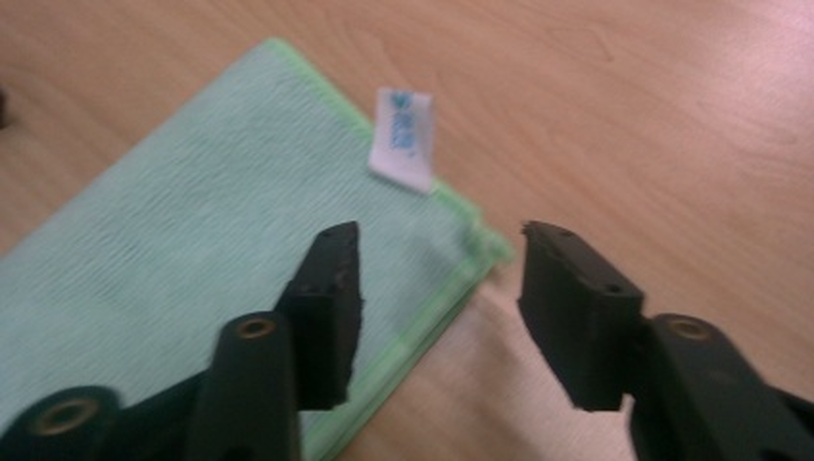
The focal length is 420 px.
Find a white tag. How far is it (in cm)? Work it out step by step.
Pixel: (400, 162)
Endpoints: (374, 136), (431, 144)
Size in pixels = sqrt((431 - 374)^2 + (144 - 136)^2) = 58 px
True size ≈ 2.2 cm
Distance from the camera = focal length * true size / size in pixels = 420 * 2.2 / 58 = 15.9 cm
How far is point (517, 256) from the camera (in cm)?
14.1
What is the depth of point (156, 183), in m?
0.154
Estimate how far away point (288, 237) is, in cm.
14.7
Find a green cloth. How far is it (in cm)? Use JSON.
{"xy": [167, 254], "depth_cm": 14.5}
